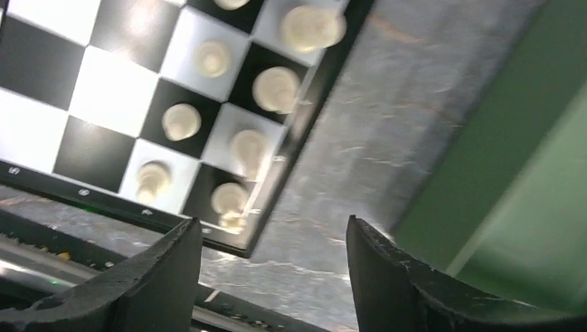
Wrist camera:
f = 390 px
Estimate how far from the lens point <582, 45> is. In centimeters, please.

18.0 centimeters

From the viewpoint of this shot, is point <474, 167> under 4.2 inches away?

no

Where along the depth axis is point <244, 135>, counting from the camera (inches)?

7.5 inches

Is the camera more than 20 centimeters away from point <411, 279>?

no

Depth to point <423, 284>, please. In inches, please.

3.4 inches

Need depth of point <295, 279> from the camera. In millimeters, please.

250 millimeters

